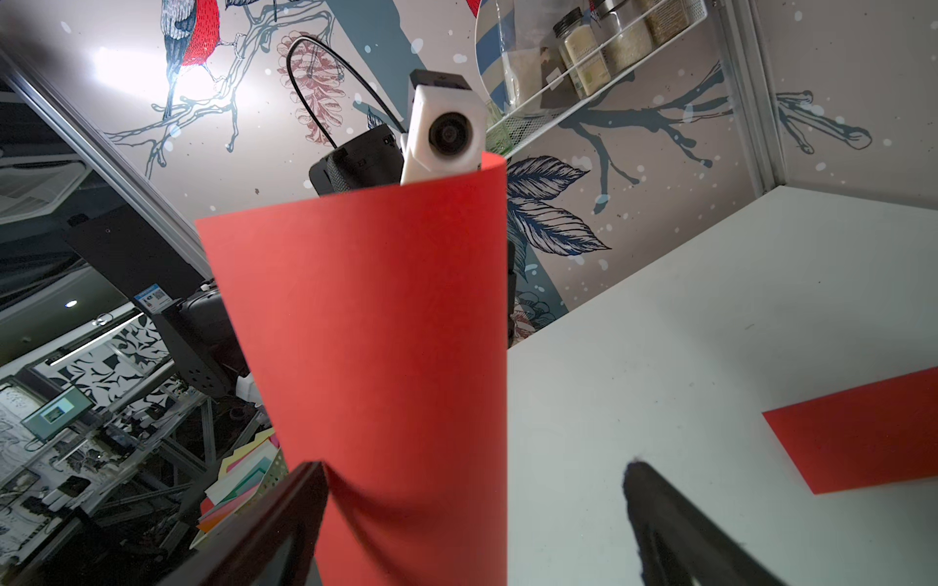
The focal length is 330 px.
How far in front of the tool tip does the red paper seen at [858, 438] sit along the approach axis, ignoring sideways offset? 0.148 m
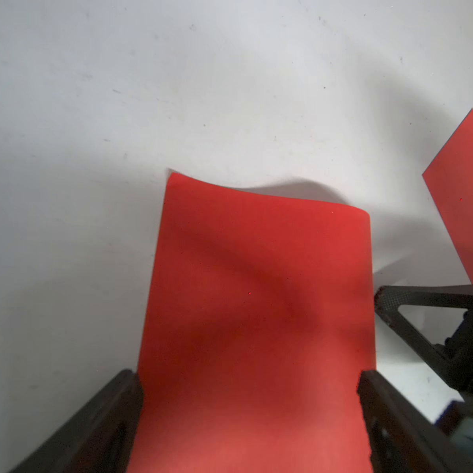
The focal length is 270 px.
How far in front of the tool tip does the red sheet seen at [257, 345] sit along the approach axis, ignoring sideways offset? 0.018 m
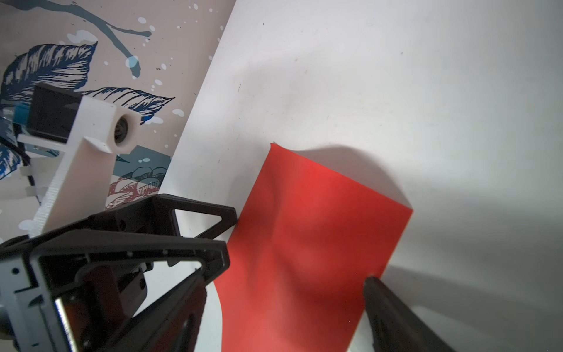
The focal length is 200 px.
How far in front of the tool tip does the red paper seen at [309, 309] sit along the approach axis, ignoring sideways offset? 0.007 m
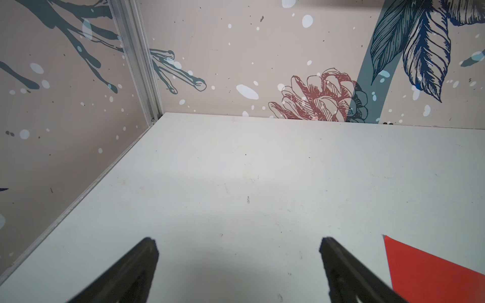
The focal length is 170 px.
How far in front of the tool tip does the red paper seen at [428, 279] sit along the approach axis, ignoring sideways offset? 0.035 m
